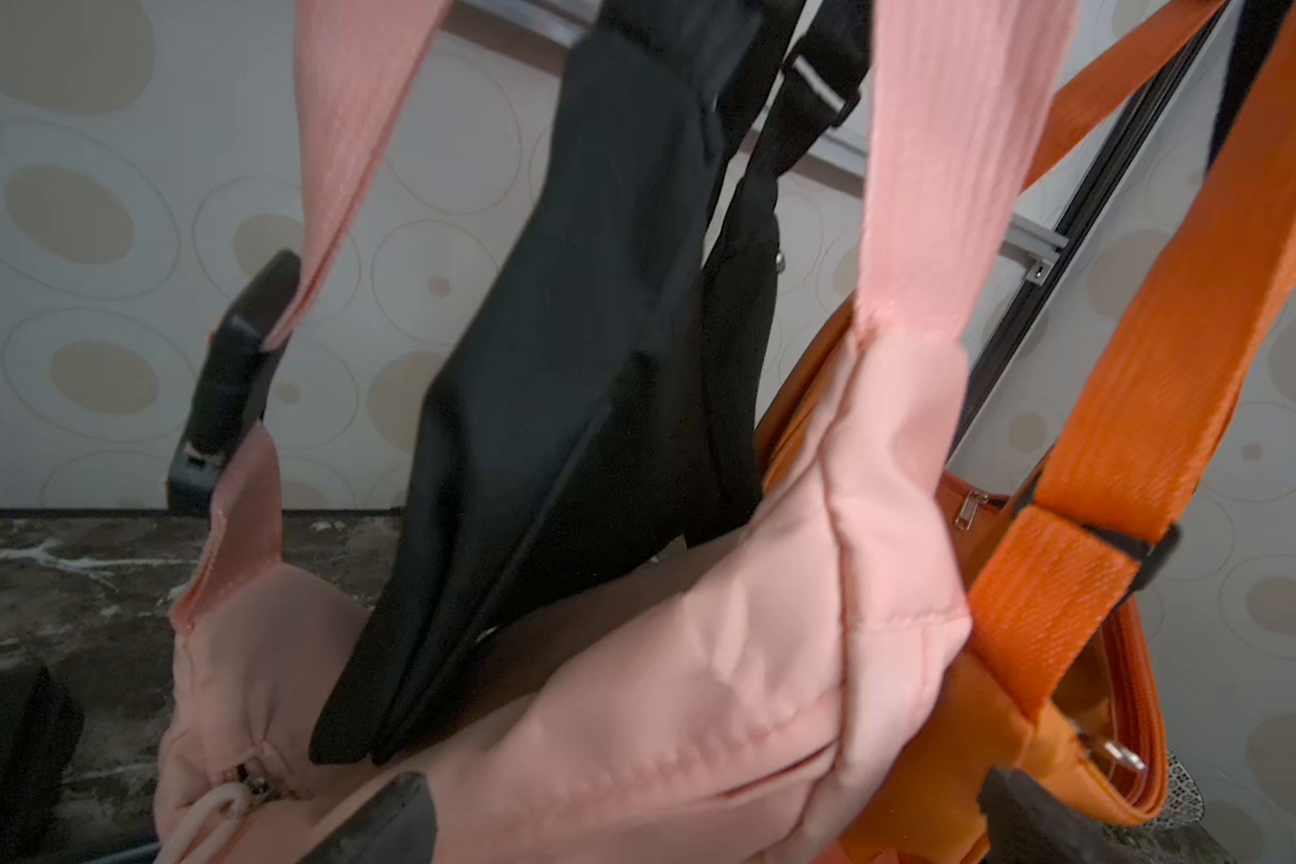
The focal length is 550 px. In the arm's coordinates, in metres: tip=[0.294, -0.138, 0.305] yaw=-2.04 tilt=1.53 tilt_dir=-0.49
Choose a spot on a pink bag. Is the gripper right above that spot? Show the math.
Pink bag: pixel (649, 722)
Where the gripper would land: (688, 837)
Offset right in the picture ≈ -0.012 m
Offset up in the picture ≈ 0.012 m
Picture right, in the arm's axes = (cos(yaw), sin(yaw)) = (cos(-2.04), sin(-2.04)) = (-0.452, -0.892)
Picture up, in the arm's axes = (-sin(yaw), cos(yaw)) = (0.892, -0.452)
Move = offset right × picture right + offset up × picture up = -0.012 × (-0.452, -0.892) + 0.012 × (0.892, -0.452) = (0.016, 0.005) m
Target = tip + move = (0.294, -0.138) + (0.016, 0.005) = (0.310, -0.133) m
Length of the move = √(0.016² + 0.005²) = 0.017 m
Lined up (within 0.02 m)? 0.017 < 0.02, so yes
